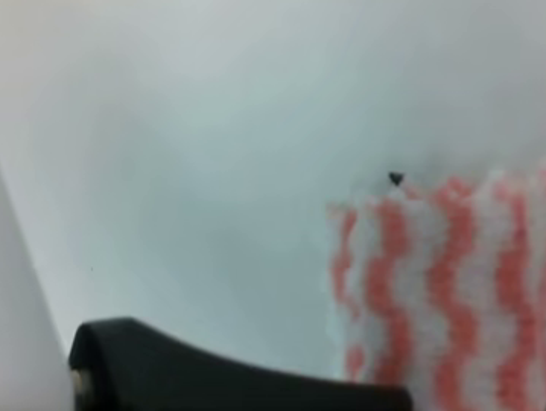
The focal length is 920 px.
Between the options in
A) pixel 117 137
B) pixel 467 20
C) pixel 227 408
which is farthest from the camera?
pixel 117 137

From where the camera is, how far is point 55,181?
260 millimetres

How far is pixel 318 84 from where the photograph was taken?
0.742ft

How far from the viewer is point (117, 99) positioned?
253 mm

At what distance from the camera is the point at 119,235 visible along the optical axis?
0.813ft

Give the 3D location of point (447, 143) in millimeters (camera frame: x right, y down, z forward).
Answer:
(39, -14, 210)

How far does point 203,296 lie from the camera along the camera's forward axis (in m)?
0.23

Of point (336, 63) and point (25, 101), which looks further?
point (25, 101)

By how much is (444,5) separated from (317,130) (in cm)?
4.0

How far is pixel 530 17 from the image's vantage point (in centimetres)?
20.5

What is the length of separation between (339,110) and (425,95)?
0.068 ft

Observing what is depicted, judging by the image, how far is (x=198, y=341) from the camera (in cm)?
23.3

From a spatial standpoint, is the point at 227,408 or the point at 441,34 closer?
the point at 227,408

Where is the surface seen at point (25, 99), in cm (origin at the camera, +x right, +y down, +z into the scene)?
(-7.1, -3.0, 26.8)

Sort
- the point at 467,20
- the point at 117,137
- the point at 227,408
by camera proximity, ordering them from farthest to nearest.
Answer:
the point at 117,137
the point at 467,20
the point at 227,408

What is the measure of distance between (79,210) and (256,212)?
55 millimetres

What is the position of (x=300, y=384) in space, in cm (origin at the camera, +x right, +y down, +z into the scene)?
(0.5, 2.9, 15.0)

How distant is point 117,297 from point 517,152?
0.11 m

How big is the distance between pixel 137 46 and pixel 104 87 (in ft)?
0.05

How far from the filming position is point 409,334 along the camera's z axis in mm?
156

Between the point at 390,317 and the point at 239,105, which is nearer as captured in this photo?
the point at 390,317

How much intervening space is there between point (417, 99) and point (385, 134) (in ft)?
0.04

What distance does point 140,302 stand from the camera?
0.24 m
